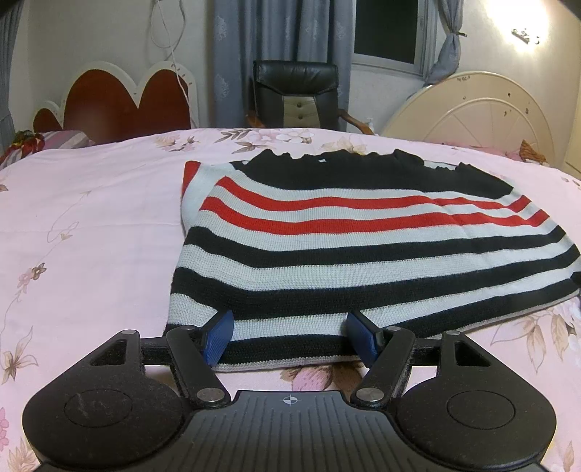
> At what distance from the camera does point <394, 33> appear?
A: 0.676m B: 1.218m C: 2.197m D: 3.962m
B
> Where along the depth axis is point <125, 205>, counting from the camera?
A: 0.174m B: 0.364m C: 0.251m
C
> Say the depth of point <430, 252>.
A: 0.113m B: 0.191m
B
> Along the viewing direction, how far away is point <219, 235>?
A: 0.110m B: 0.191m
B
